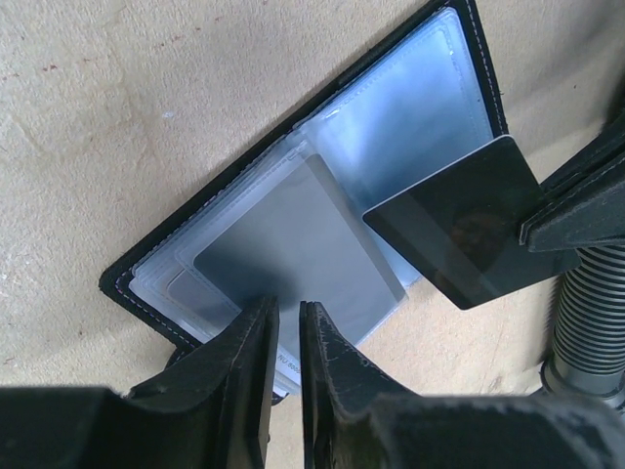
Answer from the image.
The ribbed hose at pixel (x=608, y=288): still ahead of the fingertips after they advance 0.03m in the direction they face? Write 1 for yes and 0 for no. 1
My fingers vs the ribbed hose at pixel (x=608, y=288): how far apart, left to right in metres? Count right as positive. 0.179
